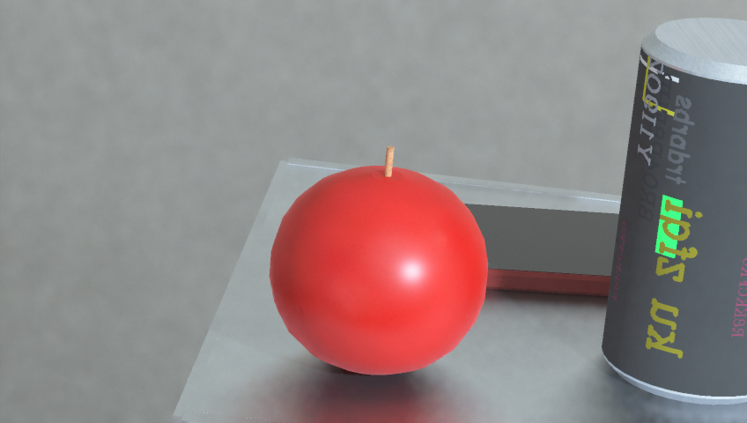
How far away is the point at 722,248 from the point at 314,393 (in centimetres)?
14.6

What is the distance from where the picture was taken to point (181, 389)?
11.618 ft

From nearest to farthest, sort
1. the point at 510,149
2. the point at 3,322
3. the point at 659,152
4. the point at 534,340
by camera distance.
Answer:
the point at 659,152, the point at 534,340, the point at 510,149, the point at 3,322

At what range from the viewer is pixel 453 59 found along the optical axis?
3.241 m

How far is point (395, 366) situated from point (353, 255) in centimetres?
4.4

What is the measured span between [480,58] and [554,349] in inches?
94.61

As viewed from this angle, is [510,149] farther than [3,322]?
No

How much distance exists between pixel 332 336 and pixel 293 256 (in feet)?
0.098

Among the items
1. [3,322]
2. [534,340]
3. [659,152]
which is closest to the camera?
[659,152]

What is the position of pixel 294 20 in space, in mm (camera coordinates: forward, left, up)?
(3296, 111, 269)

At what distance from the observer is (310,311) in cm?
77.8

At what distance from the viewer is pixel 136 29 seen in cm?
337.7

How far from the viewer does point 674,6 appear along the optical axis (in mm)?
3121

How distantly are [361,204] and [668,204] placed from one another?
103mm

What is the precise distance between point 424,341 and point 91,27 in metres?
2.672

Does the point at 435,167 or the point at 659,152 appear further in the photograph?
the point at 435,167

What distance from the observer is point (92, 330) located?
355.8cm

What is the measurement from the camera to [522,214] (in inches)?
37.22

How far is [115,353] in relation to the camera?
3.557 meters

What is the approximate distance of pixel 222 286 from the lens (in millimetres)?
3464

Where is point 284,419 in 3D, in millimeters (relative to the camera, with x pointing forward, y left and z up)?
(767, 29, -68)

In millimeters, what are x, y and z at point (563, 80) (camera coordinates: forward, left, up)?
(3201, -260, 179)
